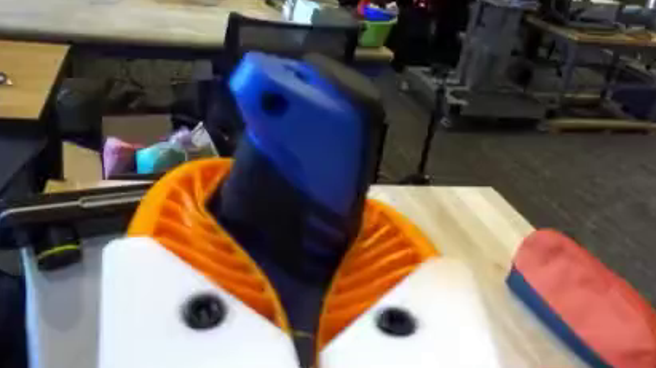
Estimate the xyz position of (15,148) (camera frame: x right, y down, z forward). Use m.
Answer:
(-0.478, -0.054, 0.869)

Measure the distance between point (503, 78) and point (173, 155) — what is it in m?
3.81

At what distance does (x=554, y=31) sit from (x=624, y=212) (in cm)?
154.4

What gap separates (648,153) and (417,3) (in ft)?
6.88

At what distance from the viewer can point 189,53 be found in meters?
2.17

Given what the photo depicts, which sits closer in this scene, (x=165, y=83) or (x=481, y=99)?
(x=165, y=83)

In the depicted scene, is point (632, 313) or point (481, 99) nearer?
point (632, 313)

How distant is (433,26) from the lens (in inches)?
193.74

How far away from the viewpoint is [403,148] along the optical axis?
11.807ft

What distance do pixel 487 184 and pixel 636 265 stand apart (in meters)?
0.86

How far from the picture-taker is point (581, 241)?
9.760ft

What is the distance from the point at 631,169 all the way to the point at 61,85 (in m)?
3.60

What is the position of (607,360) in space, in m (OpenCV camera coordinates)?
(0.310, 0.197, 0.674)

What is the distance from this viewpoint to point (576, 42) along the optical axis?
4.14 m

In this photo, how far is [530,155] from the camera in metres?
3.88

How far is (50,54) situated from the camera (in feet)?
5.60

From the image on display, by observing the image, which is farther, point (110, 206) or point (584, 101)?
point (584, 101)

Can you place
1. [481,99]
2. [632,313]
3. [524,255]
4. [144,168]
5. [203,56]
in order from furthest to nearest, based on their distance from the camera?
[481,99] > [203,56] > [144,168] > [524,255] > [632,313]

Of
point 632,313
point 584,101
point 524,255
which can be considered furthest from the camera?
point 584,101

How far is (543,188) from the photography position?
344.9 centimetres

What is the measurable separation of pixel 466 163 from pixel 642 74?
7.036ft

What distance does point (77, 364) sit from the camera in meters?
0.27

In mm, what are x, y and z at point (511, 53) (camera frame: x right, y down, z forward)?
(1372, -986, 4414)
